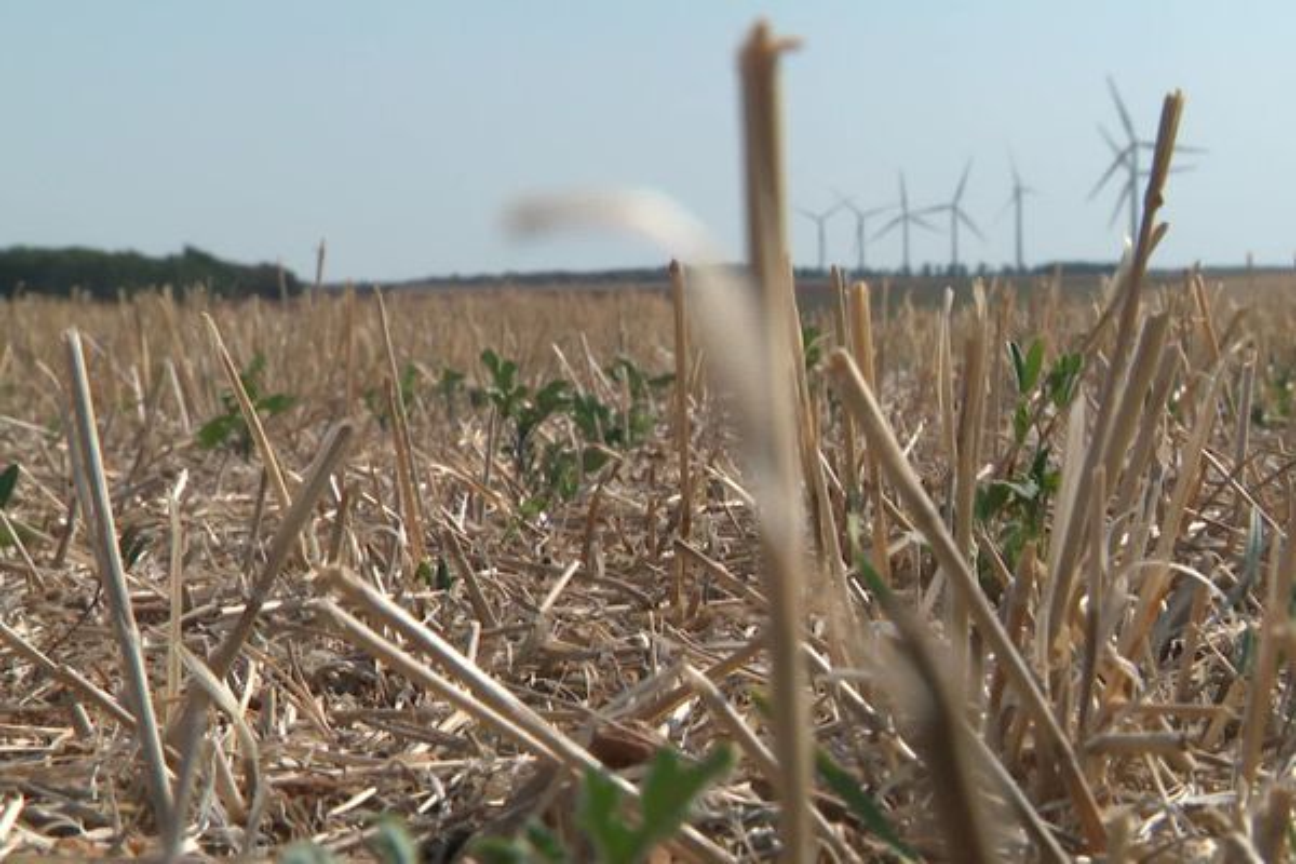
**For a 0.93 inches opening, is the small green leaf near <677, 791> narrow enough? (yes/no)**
yes

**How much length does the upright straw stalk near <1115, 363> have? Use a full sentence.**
Taking its longest dimension, the upright straw stalk near <1115, 363> measures about 8 inches.

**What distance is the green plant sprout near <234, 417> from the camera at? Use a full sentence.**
Measured from the camera, the green plant sprout near <234, 417> is 59 inches away.

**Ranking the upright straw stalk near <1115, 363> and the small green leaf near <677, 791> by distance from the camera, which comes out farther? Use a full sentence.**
Comparing how far the upright straw stalk near <1115, 363> and the small green leaf near <677, 791> are from the camera, the farther is the upright straw stalk.

